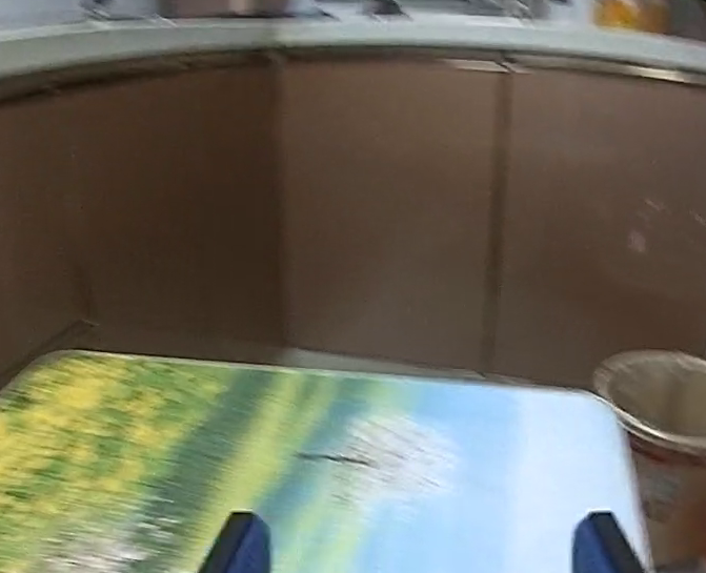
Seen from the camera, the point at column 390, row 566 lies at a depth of 37.9 cm.
